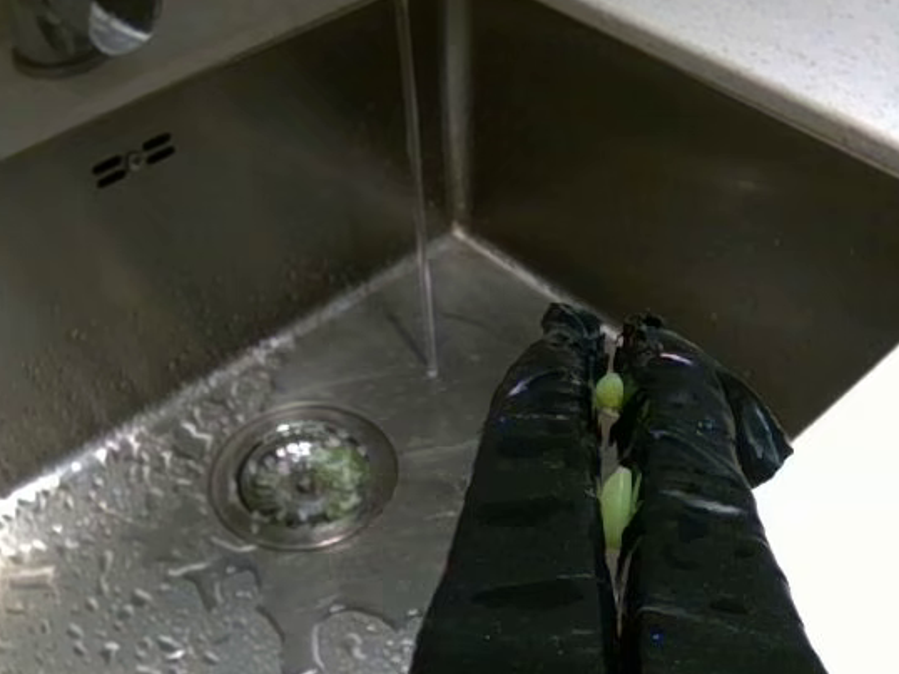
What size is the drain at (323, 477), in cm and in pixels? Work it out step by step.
Real size ≈ 11.3 cm
Endpoints: (209, 477), (395, 477)
Size in pixels = 395 - 209 = 186 px
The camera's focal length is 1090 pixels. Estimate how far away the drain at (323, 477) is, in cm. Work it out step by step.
Distance from the camera = focal length × real size / size in pixels = 1090 × 11.3 / 186 = 66.2 cm
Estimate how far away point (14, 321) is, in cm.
59.1
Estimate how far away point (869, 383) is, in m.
0.427
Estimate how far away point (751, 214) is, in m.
0.618
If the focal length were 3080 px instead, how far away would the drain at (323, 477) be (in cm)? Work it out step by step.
Distance from the camera = focal length × real size / size in pixels = 3080 × 11.3 / 186 = 187.1 cm
